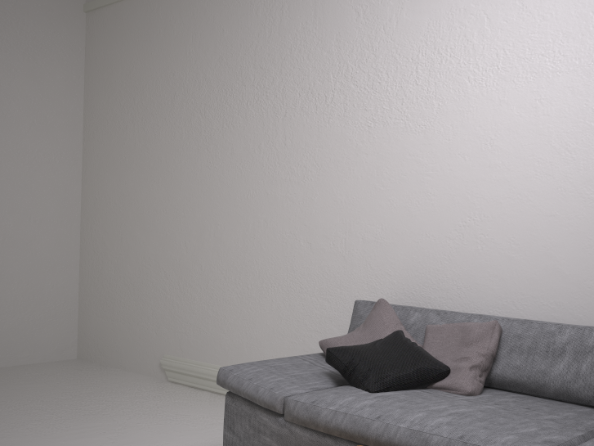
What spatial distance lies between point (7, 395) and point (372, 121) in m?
2.95

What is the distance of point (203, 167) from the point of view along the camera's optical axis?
17.0 ft

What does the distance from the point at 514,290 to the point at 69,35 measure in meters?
4.45

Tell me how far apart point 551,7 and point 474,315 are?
1.50 meters

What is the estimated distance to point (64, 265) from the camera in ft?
20.4

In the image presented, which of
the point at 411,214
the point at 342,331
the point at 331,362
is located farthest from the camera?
the point at 342,331

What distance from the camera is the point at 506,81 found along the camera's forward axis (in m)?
3.53

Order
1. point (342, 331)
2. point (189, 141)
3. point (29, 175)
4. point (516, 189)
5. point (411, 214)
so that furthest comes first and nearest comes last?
point (29, 175) → point (189, 141) → point (342, 331) → point (411, 214) → point (516, 189)

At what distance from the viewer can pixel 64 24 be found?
6.20 metres

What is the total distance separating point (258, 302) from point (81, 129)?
2570 mm

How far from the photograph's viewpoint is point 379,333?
337cm

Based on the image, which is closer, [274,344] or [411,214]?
[411,214]

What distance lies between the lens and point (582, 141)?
10.6 ft

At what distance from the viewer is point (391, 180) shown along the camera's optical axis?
4002mm

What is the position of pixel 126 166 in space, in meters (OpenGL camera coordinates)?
(-1.34, 0.44, -5.84)

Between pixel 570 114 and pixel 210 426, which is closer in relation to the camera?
pixel 570 114

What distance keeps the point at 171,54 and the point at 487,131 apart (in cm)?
277

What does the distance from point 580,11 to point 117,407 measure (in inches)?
136

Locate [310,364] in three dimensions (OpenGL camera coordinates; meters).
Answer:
(0.07, -0.66, -3.36)

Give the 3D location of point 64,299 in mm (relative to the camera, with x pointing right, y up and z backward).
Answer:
(-1932, -643, -6197)

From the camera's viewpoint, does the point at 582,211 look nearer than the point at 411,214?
Yes

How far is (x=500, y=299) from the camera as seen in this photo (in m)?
3.50

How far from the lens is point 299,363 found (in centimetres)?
334
